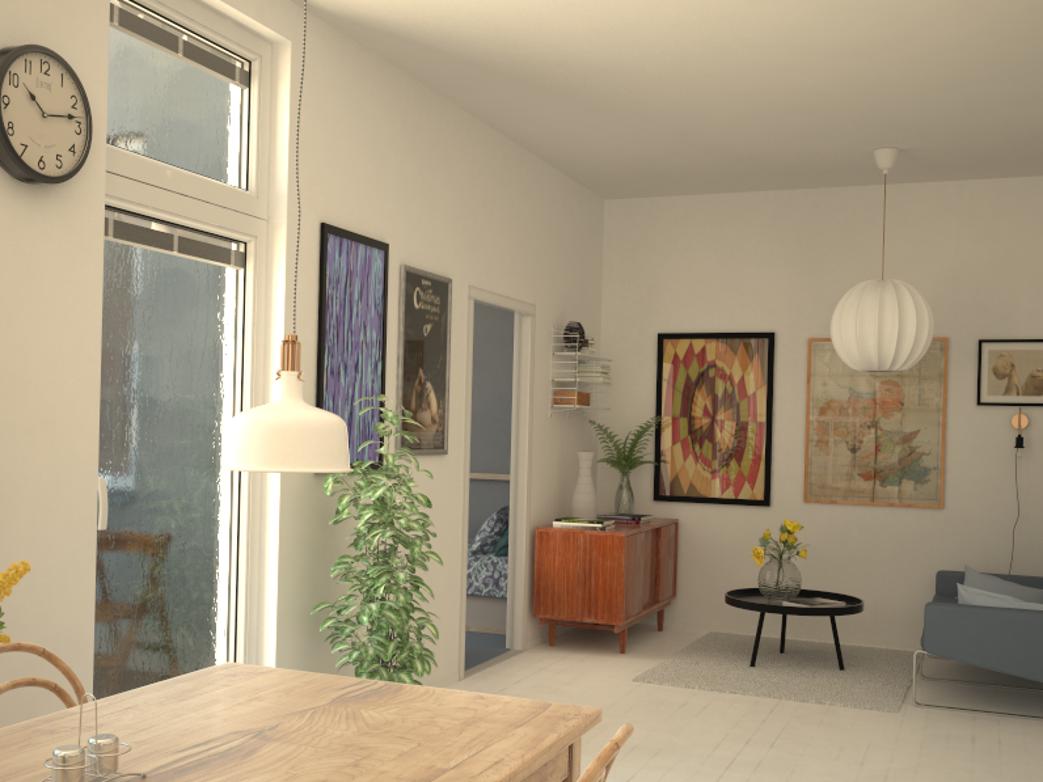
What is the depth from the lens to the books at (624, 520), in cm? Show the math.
Opposite edges: (598, 518), (649, 519)
Real size across the line of sight ≈ 33.1 cm
Apparent size = √((649 − 598)² + (519 − 518)²) = 51 px
Focal length ≈ 1160 px
Depth = focal length × real size / apparent size = 1160 × 33.1 / 51 = 752.9 cm
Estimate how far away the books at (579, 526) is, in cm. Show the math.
Opposite edges: (552, 526), (614, 526)
Real size across the line of sight ≈ 36.6 cm
Apparent size = 614 − 552 = 62 px
Depth = focal length × real size / apparent size = 1160 × 36.6 / 62 = 684.8 cm
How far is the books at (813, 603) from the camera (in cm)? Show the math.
Opposite edges: (780, 602), (846, 603)
Real size across the line of sight ≈ 36.3 cm
Apparent size = √((846 − 780)² + (603 − 602)²) = 66 px
Depth = focal length × real size / apparent size = 1160 × 36.3 / 66 = 638.0 cm
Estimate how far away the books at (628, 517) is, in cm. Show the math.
Opposite edges: (596, 517), (650, 519)
Real size across the line of sight ≈ 34.4 cm
Apparent size = √((650 − 596)² + (519 − 517)²) = 54 px
Depth = focal length × real size / apparent size = 1160 × 34.4 / 54 = 739.0 cm
